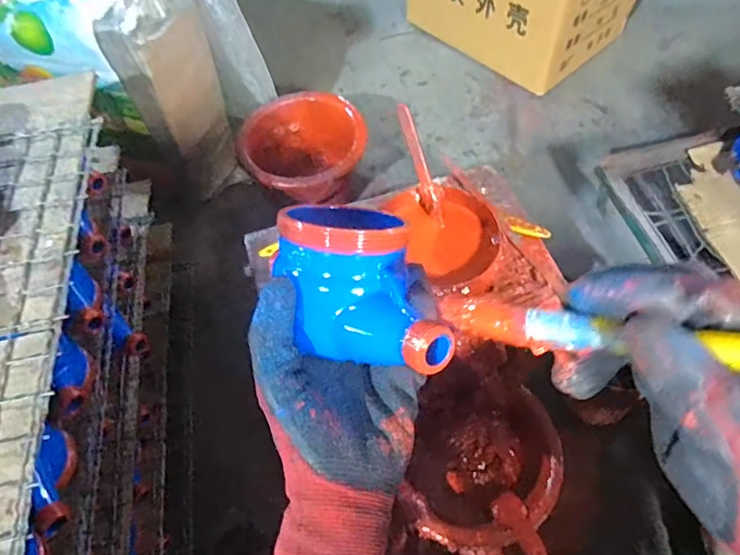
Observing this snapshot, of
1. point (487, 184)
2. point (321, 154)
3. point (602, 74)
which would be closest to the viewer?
point (487, 184)

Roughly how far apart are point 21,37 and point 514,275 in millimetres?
770

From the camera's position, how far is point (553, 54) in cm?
109.4

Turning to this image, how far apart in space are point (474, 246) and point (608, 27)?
2.701ft

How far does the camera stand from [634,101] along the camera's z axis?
3.751 feet

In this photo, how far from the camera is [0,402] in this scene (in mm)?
461

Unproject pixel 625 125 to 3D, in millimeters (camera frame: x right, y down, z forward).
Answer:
(519, -308, 1107)

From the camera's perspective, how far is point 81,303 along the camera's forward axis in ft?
1.791

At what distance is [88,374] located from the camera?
560mm

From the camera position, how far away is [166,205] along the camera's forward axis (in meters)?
1.000

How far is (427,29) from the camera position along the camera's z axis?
1291 mm

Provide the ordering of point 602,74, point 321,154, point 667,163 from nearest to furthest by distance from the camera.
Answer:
point 667,163, point 321,154, point 602,74

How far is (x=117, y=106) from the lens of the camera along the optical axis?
2.911 feet

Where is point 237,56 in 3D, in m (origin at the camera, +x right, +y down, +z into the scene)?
(-0.225, -0.374, 0.923)

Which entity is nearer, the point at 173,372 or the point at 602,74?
the point at 173,372

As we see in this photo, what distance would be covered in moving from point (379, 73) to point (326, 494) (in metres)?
1.150

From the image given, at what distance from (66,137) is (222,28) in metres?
0.362

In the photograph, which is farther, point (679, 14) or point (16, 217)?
point (679, 14)

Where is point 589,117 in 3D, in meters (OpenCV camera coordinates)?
(0.462, -0.337, 1.149)

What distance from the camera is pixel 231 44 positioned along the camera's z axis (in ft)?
2.961

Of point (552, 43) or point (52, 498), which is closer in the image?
point (52, 498)

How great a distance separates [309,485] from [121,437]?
45.6 cm

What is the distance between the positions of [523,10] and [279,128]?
1.731 ft
